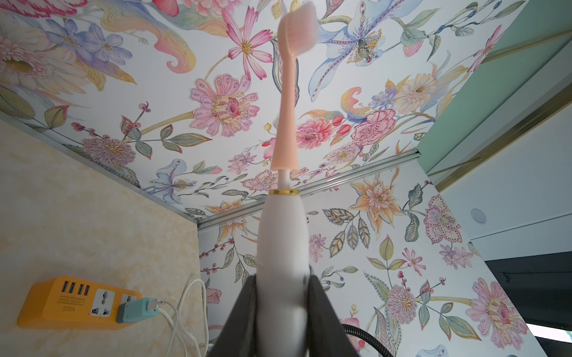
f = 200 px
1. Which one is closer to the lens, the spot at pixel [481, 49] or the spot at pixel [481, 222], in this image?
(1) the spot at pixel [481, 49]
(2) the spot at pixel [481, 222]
1
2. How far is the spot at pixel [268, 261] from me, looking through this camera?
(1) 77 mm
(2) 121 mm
1
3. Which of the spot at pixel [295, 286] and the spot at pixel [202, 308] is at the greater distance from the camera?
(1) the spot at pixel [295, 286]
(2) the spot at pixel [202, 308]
2
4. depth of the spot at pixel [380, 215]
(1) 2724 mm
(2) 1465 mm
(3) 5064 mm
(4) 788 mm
4
